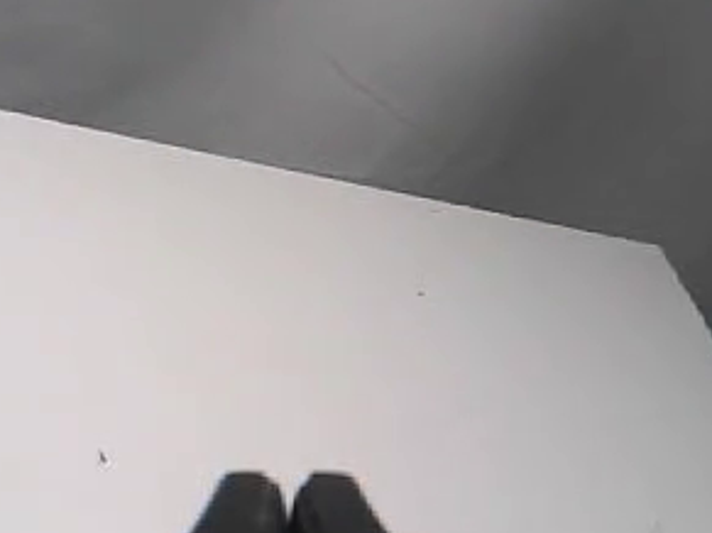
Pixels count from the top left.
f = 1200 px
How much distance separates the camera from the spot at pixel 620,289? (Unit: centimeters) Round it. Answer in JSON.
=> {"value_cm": 66}
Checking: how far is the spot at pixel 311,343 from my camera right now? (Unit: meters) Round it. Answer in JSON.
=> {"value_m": 0.53}
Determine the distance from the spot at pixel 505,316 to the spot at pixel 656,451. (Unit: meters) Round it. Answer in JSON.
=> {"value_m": 0.11}
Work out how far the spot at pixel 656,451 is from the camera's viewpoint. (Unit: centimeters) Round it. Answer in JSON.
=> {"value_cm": 52}
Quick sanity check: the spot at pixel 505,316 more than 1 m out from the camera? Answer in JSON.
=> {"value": false}
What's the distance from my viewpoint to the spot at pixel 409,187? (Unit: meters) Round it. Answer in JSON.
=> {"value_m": 0.93}
